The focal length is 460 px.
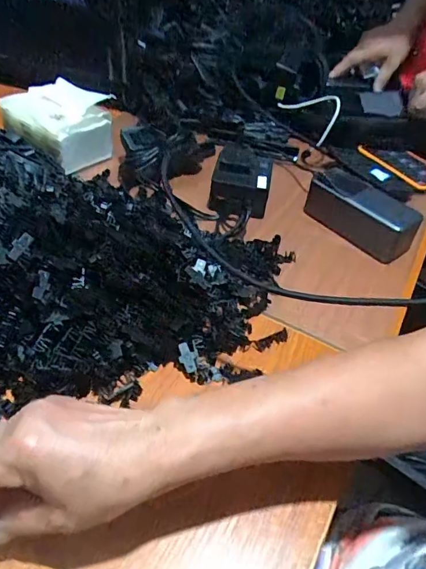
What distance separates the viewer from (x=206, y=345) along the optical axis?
1.370 feet

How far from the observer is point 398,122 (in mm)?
708

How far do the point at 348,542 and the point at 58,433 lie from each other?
273 millimetres

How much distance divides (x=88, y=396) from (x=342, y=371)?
209mm

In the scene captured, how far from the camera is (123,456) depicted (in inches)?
10.30

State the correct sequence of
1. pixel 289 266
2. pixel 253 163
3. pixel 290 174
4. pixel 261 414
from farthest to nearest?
1. pixel 290 174
2. pixel 253 163
3. pixel 289 266
4. pixel 261 414

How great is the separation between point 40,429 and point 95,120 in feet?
1.53

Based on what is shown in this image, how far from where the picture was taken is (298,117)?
0.73 metres

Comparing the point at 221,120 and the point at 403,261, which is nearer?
the point at 403,261

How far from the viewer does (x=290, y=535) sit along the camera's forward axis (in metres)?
0.32

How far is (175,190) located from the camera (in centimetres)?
59.1

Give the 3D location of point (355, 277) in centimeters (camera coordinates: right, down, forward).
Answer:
(16.4, -0.8, 53.2)

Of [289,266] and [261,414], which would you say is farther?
[289,266]

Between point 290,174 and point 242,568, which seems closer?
point 242,568

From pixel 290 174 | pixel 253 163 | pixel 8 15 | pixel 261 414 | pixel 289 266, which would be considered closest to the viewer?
pixel 261 414

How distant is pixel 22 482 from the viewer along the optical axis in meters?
0.25

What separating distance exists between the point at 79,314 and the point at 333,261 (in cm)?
29.8

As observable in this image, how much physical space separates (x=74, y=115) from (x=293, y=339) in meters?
0.40

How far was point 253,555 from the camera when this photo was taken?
312 mm

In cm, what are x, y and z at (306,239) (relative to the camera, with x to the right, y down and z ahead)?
(11.0, -5.4, 54.0)

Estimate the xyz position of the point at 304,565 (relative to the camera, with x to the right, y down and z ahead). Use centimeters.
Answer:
(6.0, 18.5, 30.9)

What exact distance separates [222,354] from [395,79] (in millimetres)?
646

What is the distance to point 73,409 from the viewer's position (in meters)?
0.28
